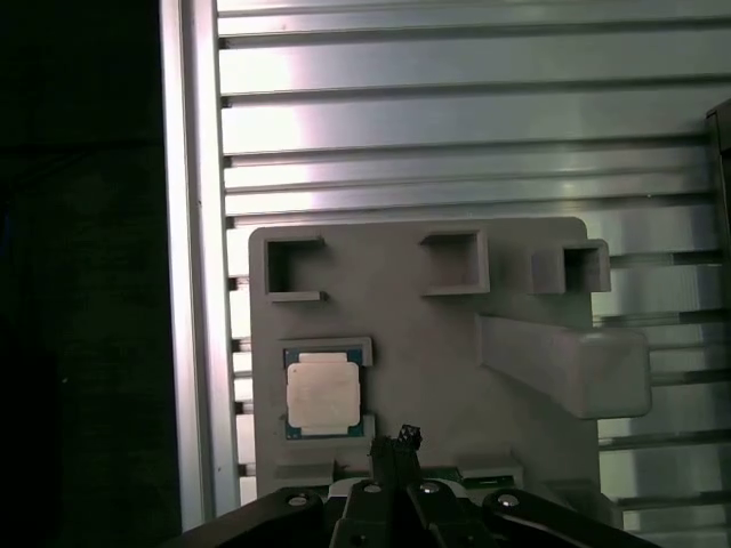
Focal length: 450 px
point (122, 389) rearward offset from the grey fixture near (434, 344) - 0.82 m
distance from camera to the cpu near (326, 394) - 0.27 m
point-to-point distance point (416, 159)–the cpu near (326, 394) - 0.16 m
